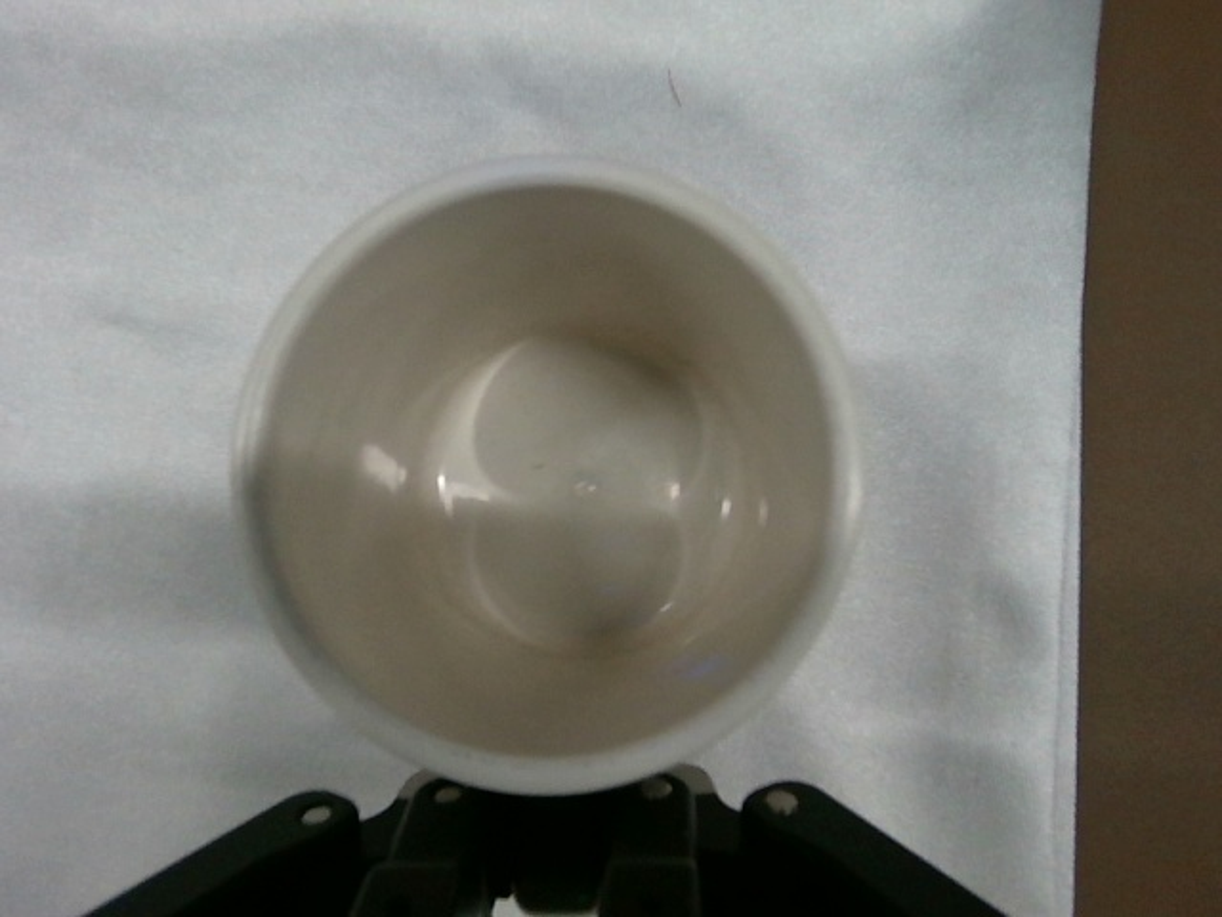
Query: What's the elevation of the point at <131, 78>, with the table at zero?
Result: around 0 mm
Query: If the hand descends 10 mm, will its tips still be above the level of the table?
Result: yes
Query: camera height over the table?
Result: around 192 mm
